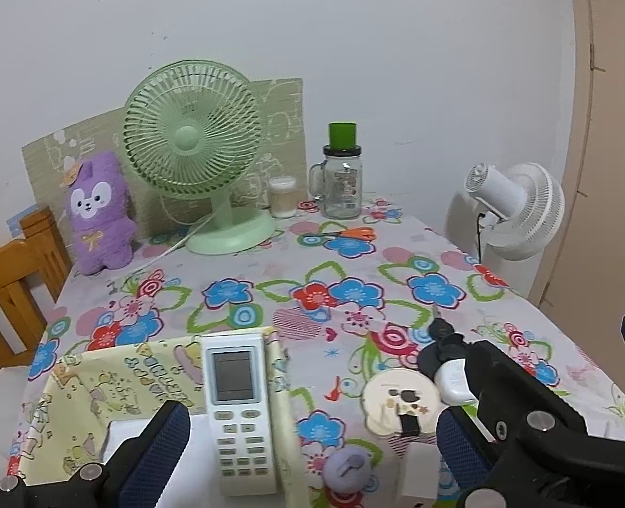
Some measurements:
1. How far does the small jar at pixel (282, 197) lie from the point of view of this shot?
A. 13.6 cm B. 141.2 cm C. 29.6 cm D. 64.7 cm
D. 64.7 cm
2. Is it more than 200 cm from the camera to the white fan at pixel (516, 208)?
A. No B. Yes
A. No
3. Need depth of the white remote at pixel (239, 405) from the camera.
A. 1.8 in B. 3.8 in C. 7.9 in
C. 7.9 in
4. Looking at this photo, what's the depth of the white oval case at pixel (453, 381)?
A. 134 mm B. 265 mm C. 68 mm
B. 265 mm
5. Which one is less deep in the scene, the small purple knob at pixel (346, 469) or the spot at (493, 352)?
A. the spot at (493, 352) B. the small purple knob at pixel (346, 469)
A. the spot at (493, 352)
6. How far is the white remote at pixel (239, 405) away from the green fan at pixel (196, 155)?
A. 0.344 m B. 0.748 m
A. 0.344 m
